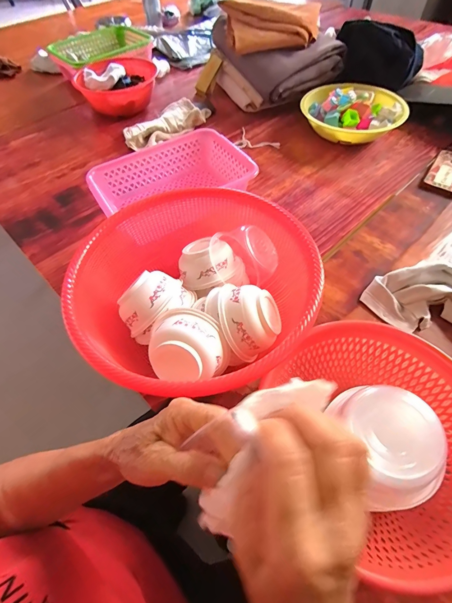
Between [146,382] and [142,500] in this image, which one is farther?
[142,500]

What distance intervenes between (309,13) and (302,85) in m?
0.19

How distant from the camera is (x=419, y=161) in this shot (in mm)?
745

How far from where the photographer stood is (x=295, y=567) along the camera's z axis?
0.14 meters

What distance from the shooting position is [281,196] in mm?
693

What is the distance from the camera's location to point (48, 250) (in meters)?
0.63

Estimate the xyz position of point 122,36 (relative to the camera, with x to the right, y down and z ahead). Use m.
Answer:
(-0.371, -0.945, 1.114)

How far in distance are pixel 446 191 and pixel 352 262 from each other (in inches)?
12.14

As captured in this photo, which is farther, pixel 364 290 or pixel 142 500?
pixel 364 290

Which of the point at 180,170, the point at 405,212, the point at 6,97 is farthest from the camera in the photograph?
the point at 6,97

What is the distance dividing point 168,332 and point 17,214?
538mm

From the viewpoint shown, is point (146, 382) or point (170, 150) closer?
point (146, 382)

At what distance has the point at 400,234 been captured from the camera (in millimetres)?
617

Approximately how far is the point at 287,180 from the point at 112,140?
1.635ft

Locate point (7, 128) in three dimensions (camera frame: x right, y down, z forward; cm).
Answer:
(-62.7, -49.5, 89.6)

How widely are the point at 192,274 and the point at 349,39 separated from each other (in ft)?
2.84

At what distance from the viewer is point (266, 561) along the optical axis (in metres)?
0.15

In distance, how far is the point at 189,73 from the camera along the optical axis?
111.0 centimetres

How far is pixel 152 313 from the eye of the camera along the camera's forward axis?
1.417 ft

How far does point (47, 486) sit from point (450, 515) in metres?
0.40

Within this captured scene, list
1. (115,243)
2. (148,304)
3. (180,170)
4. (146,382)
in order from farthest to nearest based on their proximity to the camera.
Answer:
(180,170), (115,243), (148,304), (146,382)

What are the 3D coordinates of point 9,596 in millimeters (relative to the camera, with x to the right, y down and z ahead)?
(-147, 200, 212)

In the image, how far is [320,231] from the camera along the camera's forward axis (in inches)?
24.64
